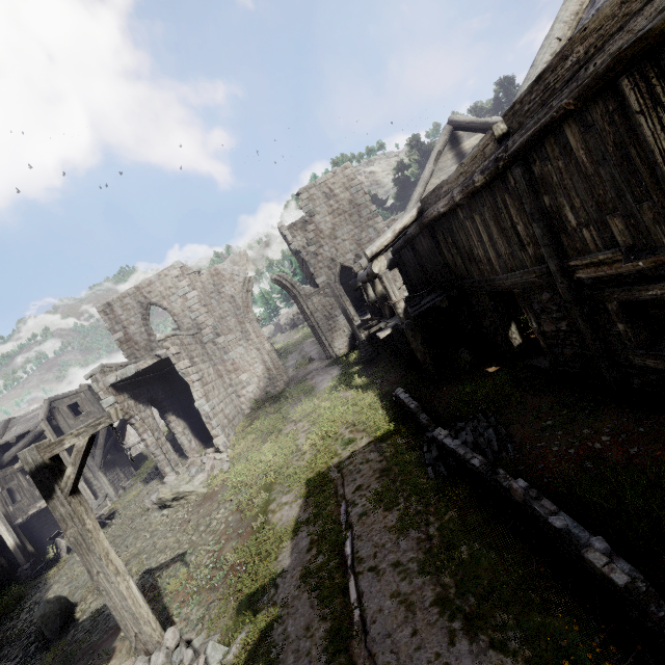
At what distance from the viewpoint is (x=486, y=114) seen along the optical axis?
62219 mm

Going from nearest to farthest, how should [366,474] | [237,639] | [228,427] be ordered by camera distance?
[237,639], [366,474], [228,427]

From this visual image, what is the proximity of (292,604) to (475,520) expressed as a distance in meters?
3.55

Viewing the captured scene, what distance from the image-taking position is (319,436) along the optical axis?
11914 millimetres

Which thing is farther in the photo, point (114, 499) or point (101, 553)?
point (114, 499)

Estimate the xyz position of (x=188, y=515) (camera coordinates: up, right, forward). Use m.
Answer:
(-6.65, -5.22, 12.05)

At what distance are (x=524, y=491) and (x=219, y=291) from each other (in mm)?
20695

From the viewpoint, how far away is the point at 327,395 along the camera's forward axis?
15.8 m

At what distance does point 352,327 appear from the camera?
1775 cm

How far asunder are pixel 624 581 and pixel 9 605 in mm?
21398

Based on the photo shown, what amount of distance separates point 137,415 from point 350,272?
1860 cm

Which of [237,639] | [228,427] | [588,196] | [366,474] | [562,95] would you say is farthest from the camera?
[228,427]

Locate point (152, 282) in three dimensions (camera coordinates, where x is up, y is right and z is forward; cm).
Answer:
(323, -1154, 2128)

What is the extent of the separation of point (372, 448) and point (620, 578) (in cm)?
647

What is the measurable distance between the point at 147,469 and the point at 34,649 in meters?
18.1

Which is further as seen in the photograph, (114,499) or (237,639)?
(114,499)

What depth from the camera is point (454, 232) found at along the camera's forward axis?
9.71m

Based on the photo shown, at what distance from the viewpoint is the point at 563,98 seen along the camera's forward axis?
4.73m

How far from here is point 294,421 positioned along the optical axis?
15.0 metres

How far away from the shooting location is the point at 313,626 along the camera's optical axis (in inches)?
209

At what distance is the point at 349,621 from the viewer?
5082 mm

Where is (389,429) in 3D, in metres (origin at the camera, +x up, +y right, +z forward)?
(-2.90, 1.69, 9.93)

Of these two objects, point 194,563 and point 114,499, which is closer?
point 194,563
